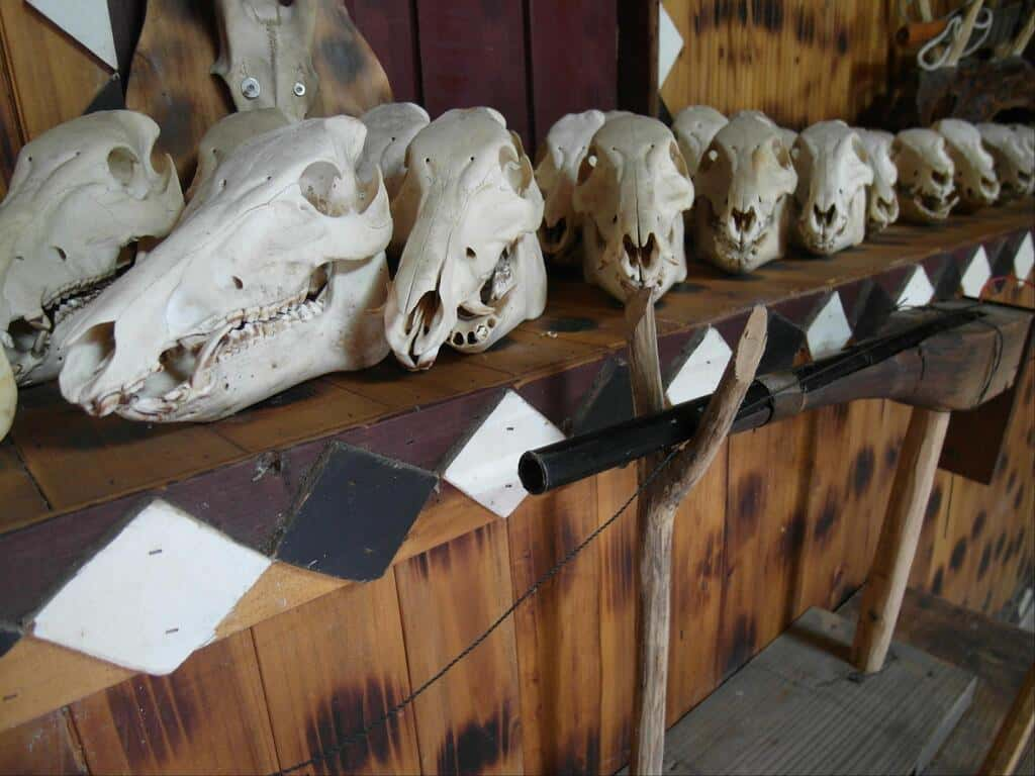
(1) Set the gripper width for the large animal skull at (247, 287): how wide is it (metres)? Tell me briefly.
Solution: Approximately 0.154 m.
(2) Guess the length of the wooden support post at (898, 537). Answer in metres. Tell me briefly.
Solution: Somewhere around 0.384 m.
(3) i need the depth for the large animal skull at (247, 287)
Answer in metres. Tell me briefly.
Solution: It's 0.698 m away.
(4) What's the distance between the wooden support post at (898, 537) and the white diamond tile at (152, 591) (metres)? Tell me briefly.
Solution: Around 1.059 m.
